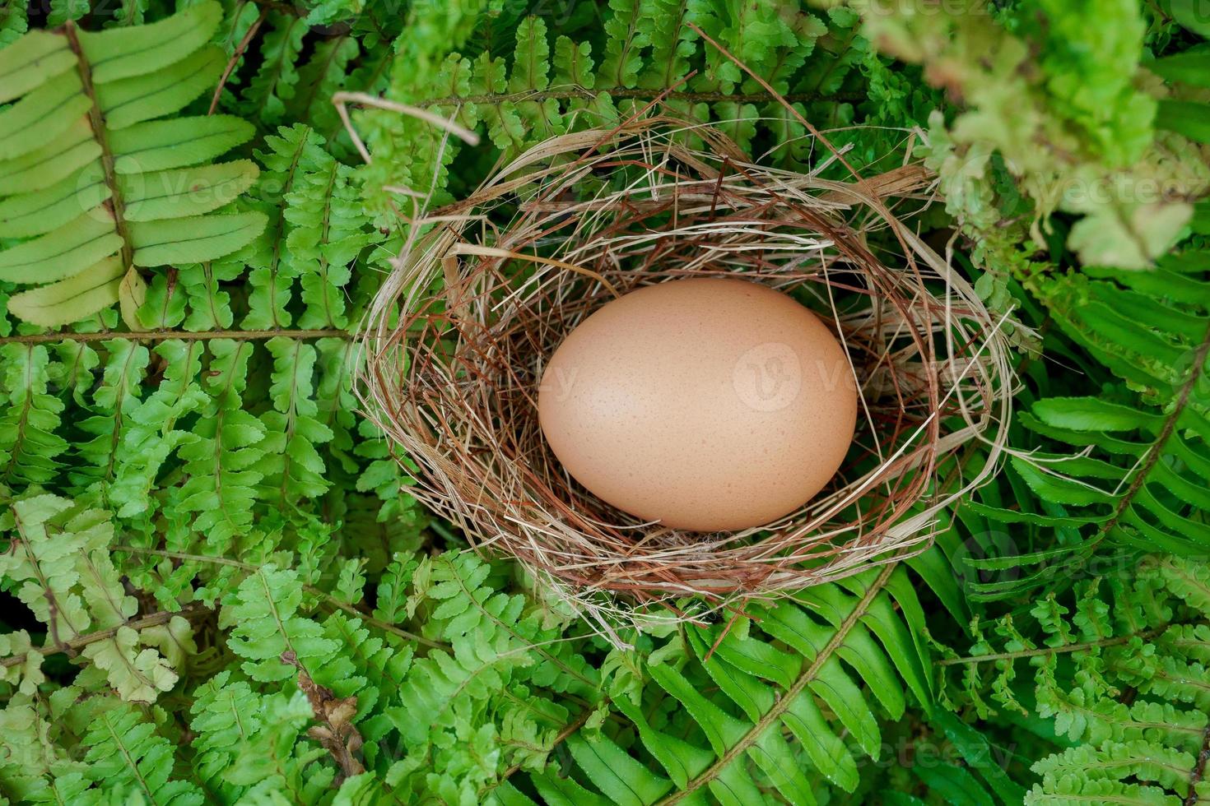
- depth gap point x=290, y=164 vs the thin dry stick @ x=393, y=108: 54 mm
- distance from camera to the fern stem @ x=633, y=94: 224 mm
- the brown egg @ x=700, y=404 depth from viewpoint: 202 mm
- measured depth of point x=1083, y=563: 217 mm
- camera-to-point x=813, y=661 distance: 215 mm
